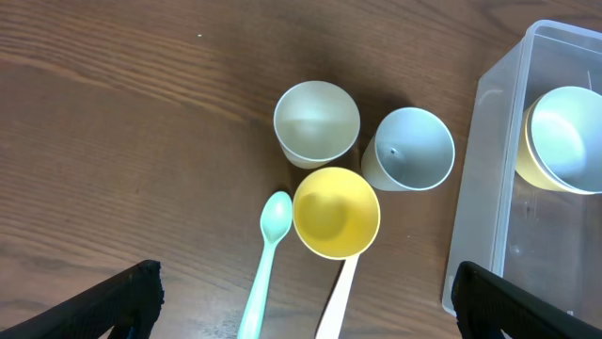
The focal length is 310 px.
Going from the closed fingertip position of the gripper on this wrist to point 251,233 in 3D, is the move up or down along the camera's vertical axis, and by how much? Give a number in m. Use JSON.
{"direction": "down", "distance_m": 0.034}

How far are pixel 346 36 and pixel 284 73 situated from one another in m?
0.097

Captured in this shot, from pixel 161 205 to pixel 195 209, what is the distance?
0.118ft

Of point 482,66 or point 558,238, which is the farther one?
point 482,66

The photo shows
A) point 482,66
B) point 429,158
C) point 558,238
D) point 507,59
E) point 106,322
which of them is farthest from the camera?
point 482,66

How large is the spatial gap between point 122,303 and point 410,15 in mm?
450

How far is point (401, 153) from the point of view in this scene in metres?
0.354

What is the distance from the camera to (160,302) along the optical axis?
9.6cm

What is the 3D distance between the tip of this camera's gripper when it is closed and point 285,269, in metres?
0.241

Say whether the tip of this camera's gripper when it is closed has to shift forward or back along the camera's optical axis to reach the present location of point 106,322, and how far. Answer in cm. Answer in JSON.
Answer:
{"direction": "back", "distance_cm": 2.5}

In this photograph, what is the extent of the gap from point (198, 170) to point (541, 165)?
361mm

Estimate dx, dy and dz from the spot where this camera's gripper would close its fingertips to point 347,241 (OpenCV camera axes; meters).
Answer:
(0.044, 0.034, 0.195)

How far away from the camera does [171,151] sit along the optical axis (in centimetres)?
33.9

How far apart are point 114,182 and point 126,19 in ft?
0.655

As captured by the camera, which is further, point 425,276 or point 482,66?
point 482,66

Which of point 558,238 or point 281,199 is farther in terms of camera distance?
point 558,238

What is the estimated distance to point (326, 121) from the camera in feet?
1.083

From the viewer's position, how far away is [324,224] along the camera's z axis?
1.096 feet

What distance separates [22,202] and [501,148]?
483 millimetres

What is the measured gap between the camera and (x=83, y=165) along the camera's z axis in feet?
1.070

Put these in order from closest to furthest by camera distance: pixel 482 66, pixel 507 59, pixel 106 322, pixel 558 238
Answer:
pixel 106 322 → pixel 507 59 → pixel 558 238 → pixel 482 66

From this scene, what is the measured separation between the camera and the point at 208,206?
1.083 feet

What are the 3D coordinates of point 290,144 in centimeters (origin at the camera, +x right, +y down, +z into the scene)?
(-1.3, -2.7, 32.1)

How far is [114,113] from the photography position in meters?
0.341

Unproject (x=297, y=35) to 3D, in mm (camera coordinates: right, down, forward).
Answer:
(-6, -169, 383)

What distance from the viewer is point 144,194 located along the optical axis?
0.326m

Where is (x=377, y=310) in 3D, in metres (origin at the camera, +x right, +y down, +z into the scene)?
(0.080, 0.150, 0.325)
